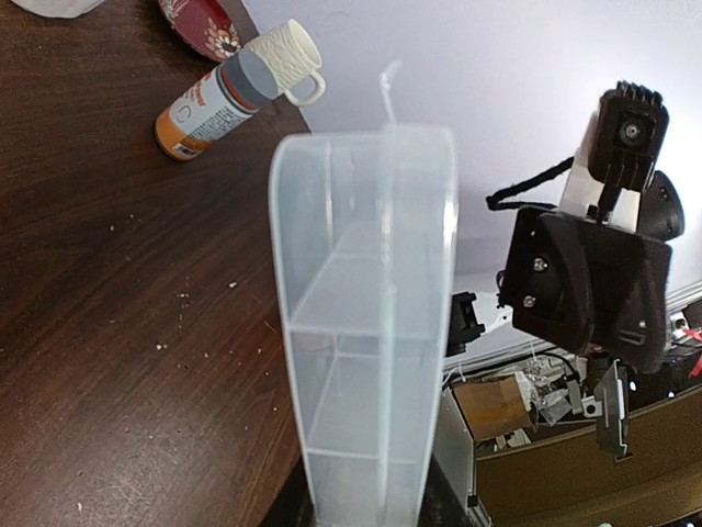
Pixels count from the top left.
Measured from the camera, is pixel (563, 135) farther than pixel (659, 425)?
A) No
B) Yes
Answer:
A
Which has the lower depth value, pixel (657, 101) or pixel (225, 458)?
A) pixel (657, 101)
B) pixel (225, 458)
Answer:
A
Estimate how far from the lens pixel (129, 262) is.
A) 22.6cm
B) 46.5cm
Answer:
A
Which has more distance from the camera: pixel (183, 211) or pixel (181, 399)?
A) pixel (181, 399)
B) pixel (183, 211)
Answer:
B
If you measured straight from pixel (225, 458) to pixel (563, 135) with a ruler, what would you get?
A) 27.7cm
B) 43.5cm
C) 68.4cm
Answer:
C
